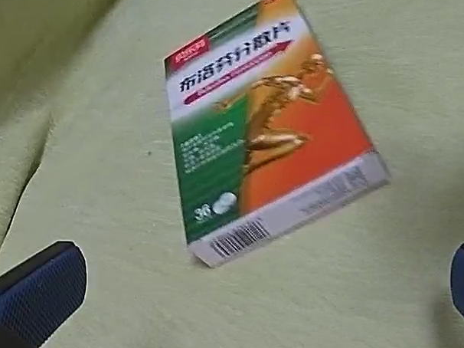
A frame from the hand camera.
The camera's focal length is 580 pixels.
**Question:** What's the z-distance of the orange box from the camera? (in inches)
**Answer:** 9.6 in

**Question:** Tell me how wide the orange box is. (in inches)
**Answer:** 3.3 in

